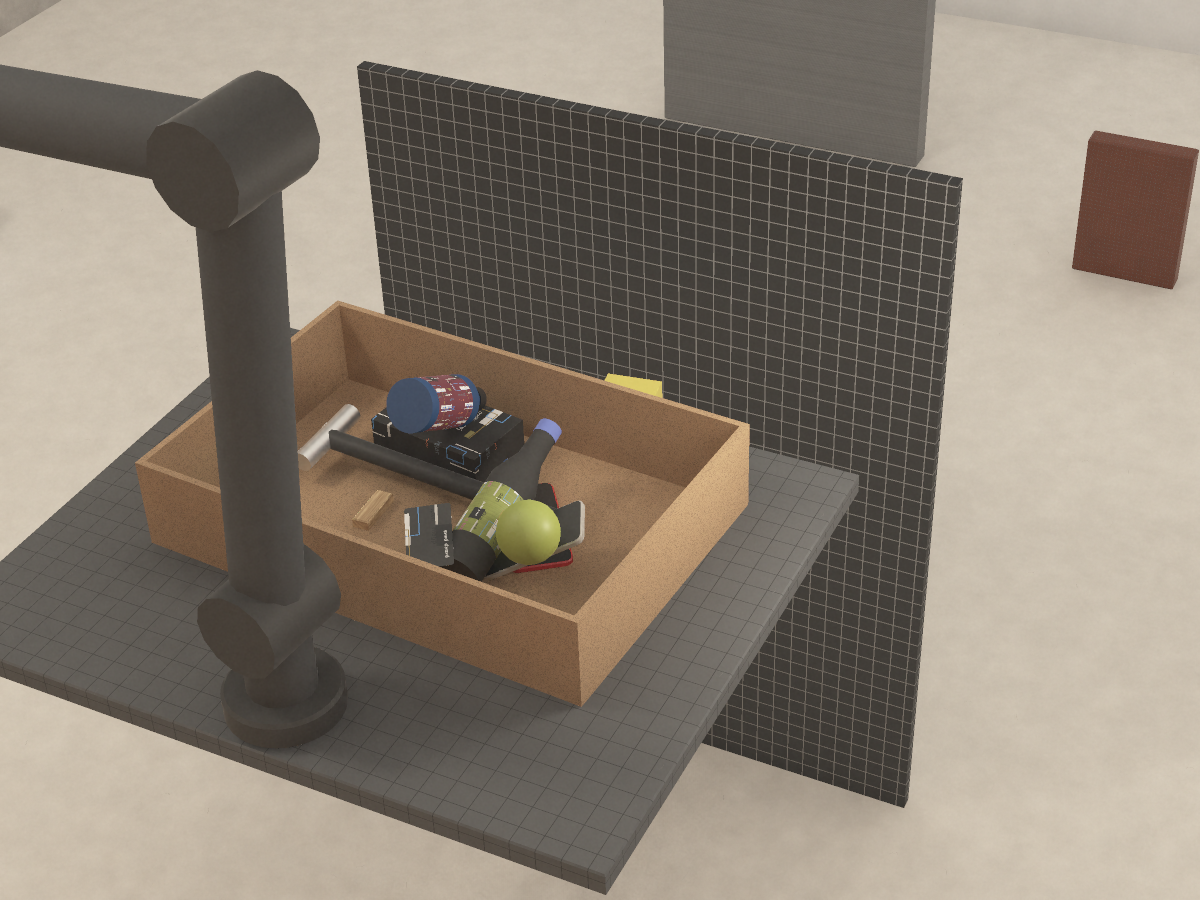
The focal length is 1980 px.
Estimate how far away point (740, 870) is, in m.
3.079
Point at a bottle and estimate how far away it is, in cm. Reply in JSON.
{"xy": [434, 403], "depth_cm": 233.2}
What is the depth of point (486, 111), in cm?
277.6
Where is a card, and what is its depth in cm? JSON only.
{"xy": [430, 534], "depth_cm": 226.3}
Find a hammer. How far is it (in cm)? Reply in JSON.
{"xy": [380, 456], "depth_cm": 243.4}
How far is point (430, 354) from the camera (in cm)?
253.7
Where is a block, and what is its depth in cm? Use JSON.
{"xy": [372, 510], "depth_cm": 239.0}
